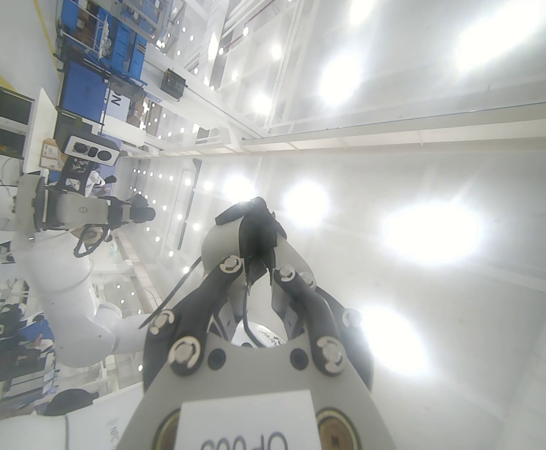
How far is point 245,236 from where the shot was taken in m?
0.116

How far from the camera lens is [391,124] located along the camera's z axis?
3.972m

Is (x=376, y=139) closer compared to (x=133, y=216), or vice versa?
(x=133, y=216)

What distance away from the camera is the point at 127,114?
5007 mm

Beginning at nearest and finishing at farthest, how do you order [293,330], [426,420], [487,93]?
[293,330] < [487,93] < [426,420]

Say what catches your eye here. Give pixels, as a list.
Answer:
- thin dark strip [173,292]

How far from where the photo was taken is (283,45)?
5.056 metres

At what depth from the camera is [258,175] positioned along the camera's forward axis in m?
5.877

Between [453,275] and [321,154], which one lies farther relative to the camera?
[321,154]

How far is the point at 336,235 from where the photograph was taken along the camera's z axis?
458.0 cm

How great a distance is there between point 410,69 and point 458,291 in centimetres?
453.4

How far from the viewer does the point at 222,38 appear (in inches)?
214.99

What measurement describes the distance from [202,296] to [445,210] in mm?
5319

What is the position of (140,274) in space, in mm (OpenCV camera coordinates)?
(-4212, 1755, 6586)

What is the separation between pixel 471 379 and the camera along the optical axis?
3.647 metres

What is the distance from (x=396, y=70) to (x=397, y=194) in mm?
2565

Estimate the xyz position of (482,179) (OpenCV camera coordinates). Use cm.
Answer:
(413.0, -82.7, 358.0)

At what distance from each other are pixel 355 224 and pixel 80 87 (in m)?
6.864
